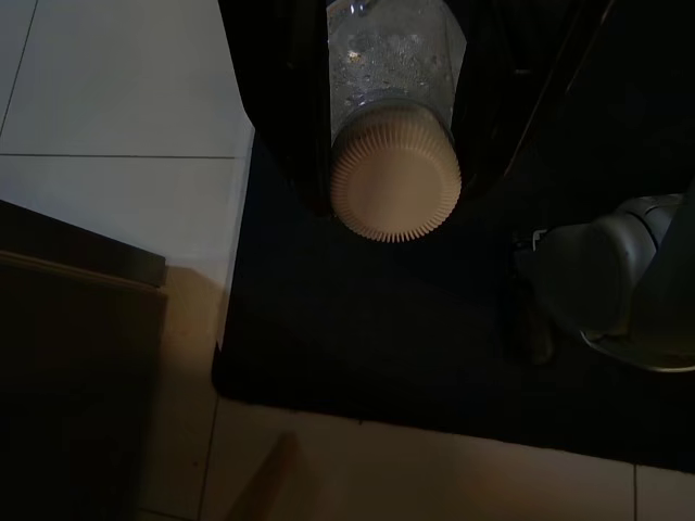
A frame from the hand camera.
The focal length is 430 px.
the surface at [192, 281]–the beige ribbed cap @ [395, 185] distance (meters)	0.594
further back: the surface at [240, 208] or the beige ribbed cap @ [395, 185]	surface at [240, 208]
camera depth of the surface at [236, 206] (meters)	0.636
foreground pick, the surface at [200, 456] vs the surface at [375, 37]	surface at [375, 37]
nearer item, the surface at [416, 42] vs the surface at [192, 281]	surface at [416, 42]
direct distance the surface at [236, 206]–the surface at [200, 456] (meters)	0.354
